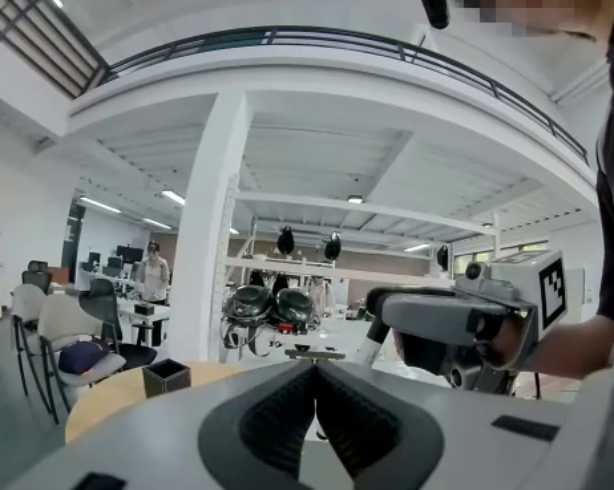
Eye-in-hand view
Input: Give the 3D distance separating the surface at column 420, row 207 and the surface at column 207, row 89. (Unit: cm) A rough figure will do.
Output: Roughly 376 cm
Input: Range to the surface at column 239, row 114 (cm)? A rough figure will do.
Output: Roughly 127 cm
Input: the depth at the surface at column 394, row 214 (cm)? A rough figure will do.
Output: Roughly 124 cm
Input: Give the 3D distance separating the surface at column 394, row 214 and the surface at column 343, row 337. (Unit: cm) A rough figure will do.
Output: Roughly 87 cm
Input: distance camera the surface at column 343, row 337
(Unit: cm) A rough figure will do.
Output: Roughly 120 cm
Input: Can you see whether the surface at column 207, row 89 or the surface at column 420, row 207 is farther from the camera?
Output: The surface at column 420, row 207
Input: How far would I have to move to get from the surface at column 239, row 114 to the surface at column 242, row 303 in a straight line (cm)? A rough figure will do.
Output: Roughly 131 cm
